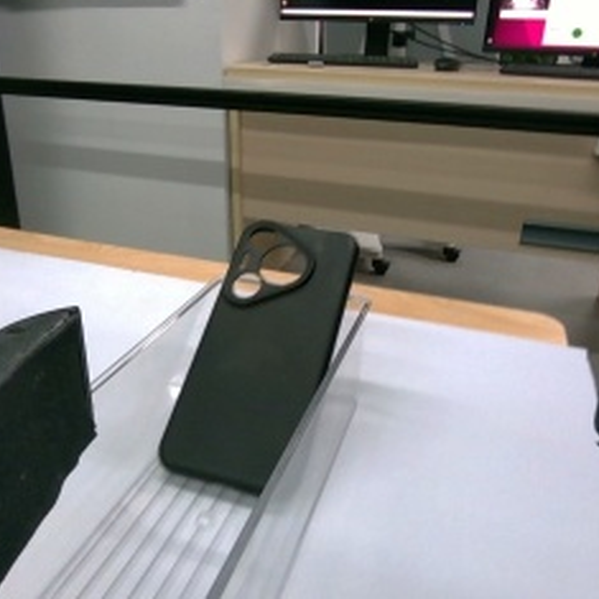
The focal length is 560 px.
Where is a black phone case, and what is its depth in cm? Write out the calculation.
Position in the image: (263, 353)
Opposite edges: (214, 481), (312, 229)
Apparent size = √((312 - 214)² + (481 - 229)²) = 270 px
Real size ≈ 15.9 cm
Depth = focal length × real size / apparent size = 560 × 15.9 / 270 = 33.0 cm
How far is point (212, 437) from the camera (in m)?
0.290
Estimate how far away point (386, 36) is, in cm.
177.8
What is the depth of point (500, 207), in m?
1.413
